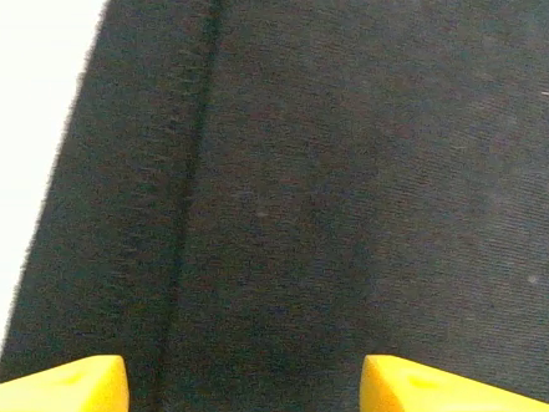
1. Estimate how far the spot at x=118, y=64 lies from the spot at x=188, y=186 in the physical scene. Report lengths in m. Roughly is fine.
~0.03 m
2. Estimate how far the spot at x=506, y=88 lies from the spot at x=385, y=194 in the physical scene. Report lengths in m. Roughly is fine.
~0.04 m
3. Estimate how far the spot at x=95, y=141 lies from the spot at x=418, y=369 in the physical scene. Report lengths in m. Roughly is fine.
~0.07 m
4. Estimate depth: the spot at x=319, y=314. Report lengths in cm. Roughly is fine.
~10 cm
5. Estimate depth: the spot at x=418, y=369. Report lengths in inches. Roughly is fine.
~3 in
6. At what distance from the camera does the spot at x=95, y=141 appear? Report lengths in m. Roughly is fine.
~0.09 m
